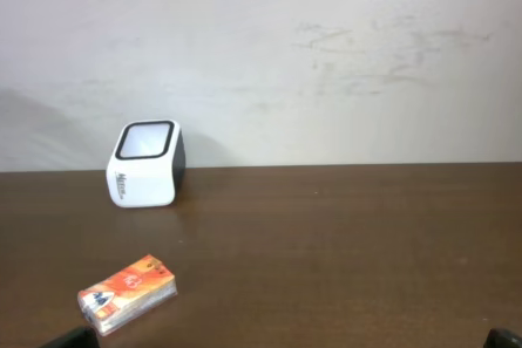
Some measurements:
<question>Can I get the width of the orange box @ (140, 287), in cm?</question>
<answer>4.4 centimeters.</answer>
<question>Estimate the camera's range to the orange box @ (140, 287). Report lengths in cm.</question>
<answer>34.2 centimeters.</answer>
